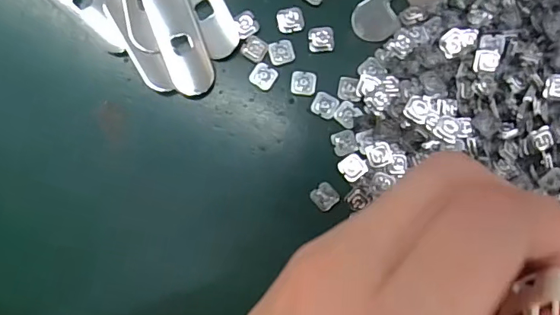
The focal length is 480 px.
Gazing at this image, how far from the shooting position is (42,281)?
0.203 metres

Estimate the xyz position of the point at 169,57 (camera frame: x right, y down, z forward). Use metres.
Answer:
(-0.048, -0.043, 0.206)

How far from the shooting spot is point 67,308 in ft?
0.661

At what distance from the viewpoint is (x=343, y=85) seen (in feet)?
0.677

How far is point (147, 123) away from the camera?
8.23 inches

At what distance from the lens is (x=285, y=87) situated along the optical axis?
20.8cm

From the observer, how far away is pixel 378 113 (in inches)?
7.96

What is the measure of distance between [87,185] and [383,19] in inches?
5.82

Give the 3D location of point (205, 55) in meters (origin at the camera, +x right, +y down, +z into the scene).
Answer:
(-0.032, -0.044, 0.207)

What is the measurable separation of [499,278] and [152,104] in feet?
0.513

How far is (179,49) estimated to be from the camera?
0.677ft

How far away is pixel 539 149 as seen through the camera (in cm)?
19.5

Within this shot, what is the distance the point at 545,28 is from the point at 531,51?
1.1 centimetres

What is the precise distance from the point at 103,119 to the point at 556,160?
0.192m

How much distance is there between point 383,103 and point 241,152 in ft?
0.212

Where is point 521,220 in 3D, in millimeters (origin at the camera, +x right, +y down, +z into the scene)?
(51, 13, 101)

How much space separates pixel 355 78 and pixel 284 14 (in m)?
0.042

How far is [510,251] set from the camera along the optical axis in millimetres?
99
